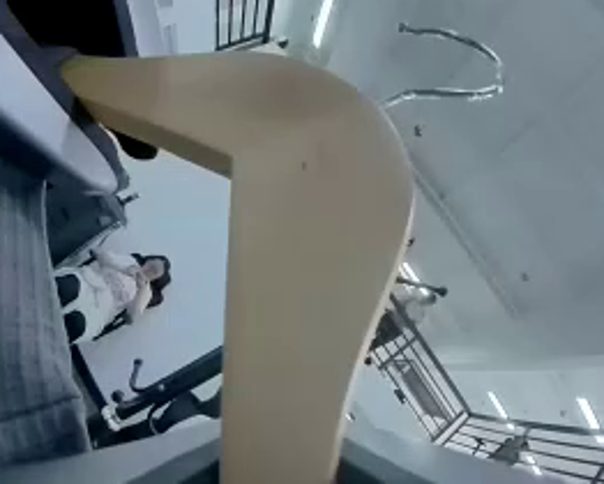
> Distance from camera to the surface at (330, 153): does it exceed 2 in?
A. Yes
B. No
A.
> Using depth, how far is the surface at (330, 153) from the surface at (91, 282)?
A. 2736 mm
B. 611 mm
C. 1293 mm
A.
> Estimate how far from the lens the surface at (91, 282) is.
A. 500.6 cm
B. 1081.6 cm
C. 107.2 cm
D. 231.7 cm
D.
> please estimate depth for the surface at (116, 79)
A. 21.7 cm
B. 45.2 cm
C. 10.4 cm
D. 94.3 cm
C.
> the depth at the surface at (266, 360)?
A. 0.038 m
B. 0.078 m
B.
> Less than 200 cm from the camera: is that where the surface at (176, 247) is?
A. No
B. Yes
A.
